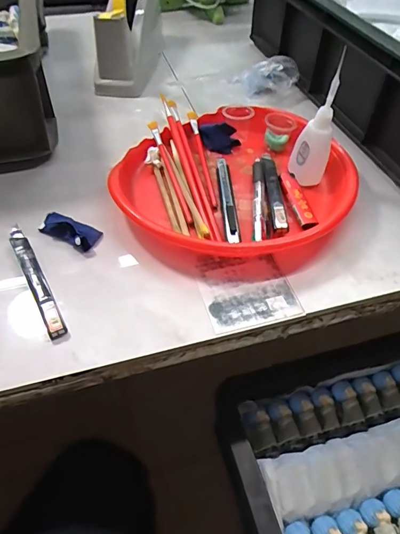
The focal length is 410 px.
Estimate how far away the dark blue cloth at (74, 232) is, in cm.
40.6
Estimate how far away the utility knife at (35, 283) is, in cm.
36.9
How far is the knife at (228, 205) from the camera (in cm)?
43.8
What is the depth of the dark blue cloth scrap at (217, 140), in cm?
50.2
